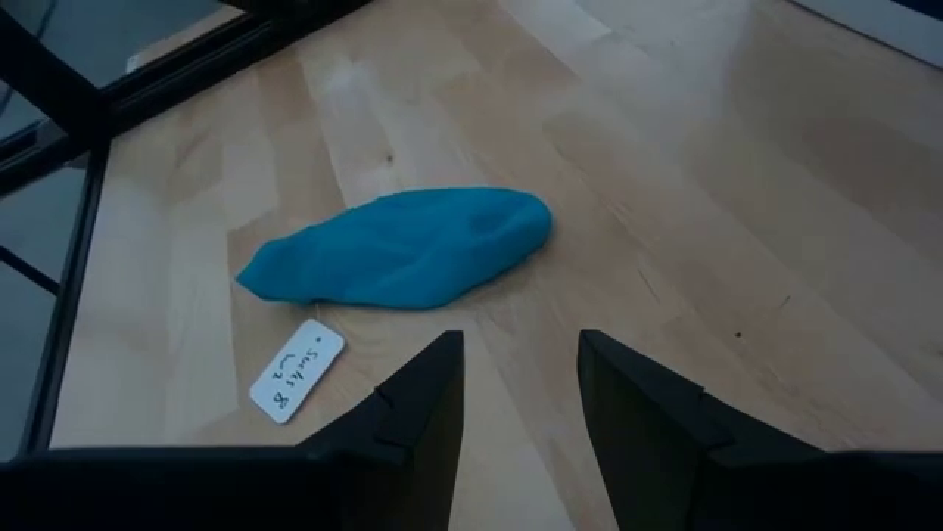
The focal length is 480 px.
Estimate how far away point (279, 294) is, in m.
0.269
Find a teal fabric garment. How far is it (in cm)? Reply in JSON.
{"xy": [398, 255], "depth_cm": 26.2}
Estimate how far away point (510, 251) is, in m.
0.246
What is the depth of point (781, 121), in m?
0.253
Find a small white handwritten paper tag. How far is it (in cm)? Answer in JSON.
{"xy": [292, 373], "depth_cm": 25.7}
